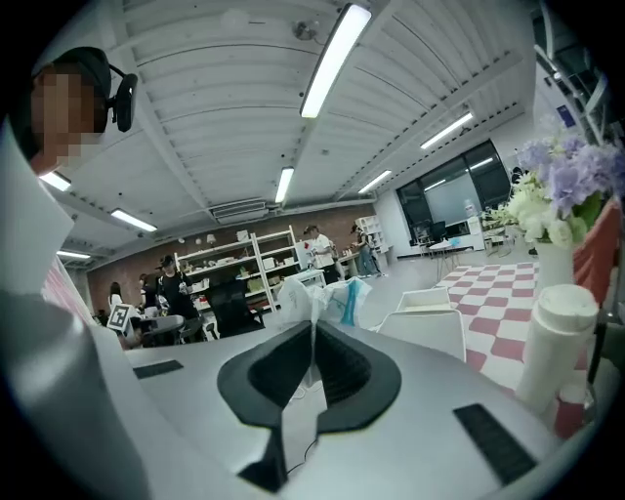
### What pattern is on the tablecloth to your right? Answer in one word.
Checkered

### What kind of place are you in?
A large indoor workspace

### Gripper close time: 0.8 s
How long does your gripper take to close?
Your gripper takes 0.8 s to close.

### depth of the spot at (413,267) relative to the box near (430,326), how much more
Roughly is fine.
3.3 m

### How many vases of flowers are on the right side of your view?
There is one vase of flowers.

